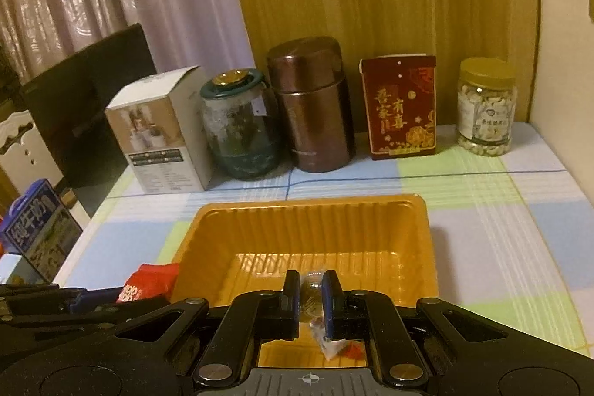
In this photo, the way the red packet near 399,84 must go, left or right, to reach the brown canister is left.
If the orange tray near 234,249 were picked up and set down at the red packet, it would have traveled across the image to the right.
The red packet is the target; the vertical direction the orange tray near 234,249 needs to travel in the image is up.
The way the brown canister must go, vertically in the frame, to land at the orange tray near 234,249 is down.
